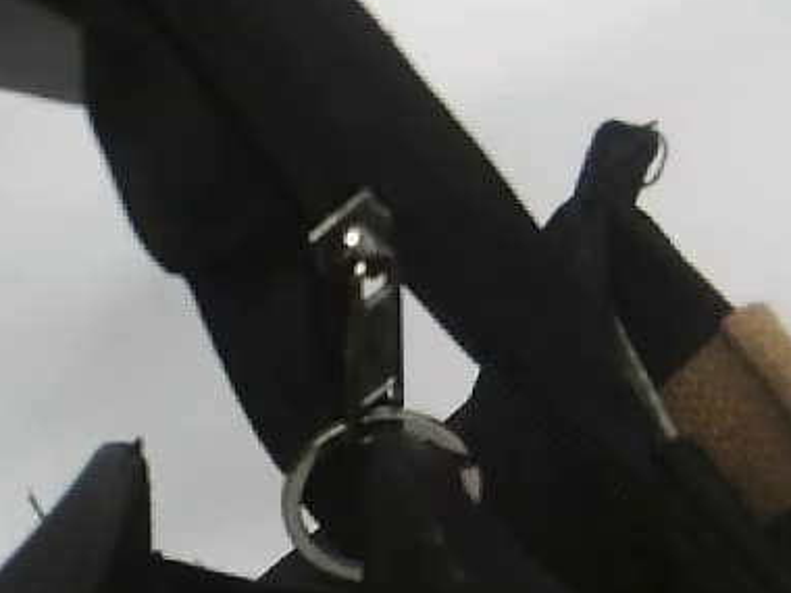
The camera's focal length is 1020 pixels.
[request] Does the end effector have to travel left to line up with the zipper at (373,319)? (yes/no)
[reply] no
